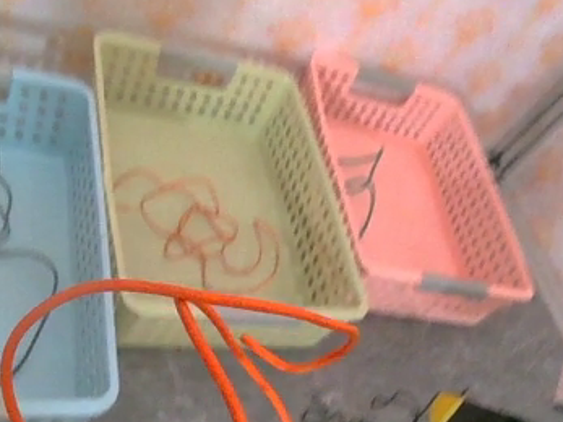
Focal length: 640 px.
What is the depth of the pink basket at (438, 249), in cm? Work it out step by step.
Physical size: about 30.2 cm
Opposite edges: (382, 73), (459, 321)
Size in the image = sqrt((459 - 382)^2 + (321 - 73)^2) = 260 px
Distance from the camera = focal length * physical size / size in the image = 640 * 30.2 / 260 = 74.3 cm
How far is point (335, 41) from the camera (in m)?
0.700
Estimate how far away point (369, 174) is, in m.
0.755
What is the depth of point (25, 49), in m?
0.613
